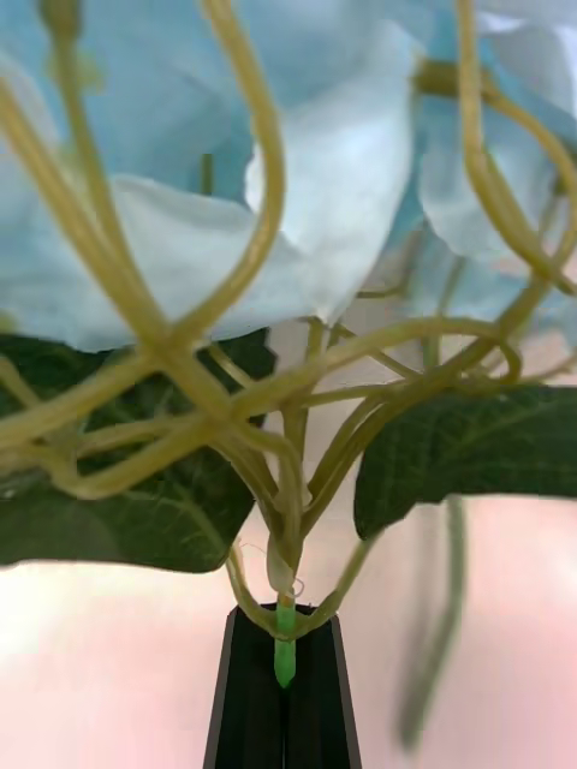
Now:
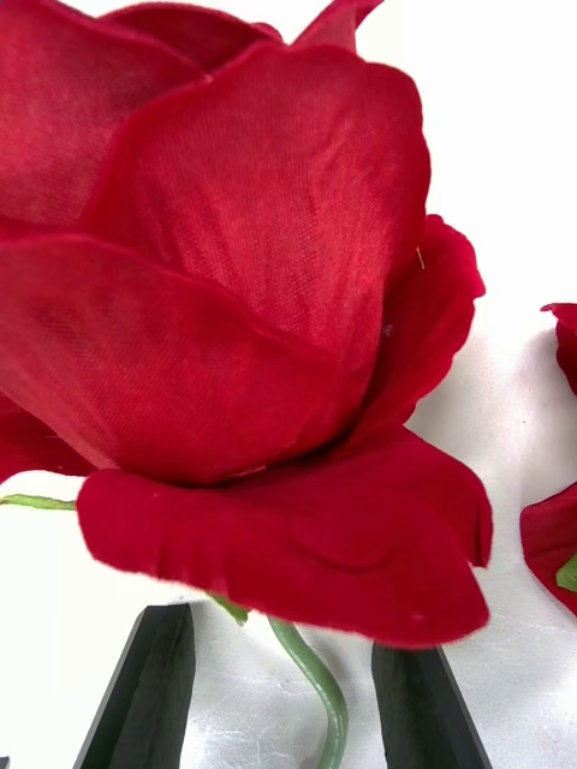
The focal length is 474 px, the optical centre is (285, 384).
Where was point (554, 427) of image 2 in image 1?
out of view
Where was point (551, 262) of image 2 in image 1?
out of view
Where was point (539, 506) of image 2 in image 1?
out of view
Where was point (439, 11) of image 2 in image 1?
out of view
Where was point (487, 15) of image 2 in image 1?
out of view
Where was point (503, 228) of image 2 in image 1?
out of view
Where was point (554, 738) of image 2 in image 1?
out of view
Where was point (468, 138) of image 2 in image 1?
out of view
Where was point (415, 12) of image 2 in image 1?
out of view
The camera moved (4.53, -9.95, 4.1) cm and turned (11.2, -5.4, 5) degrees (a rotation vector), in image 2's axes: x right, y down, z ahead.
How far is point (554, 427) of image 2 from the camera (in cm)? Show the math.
In image 1: out of view, so can't triangulate
Depth by eye: about 10.8 cm
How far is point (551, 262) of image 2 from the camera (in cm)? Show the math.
In image 1: out of view, so can't triangulate
Depth by eye: about 11.0 cm
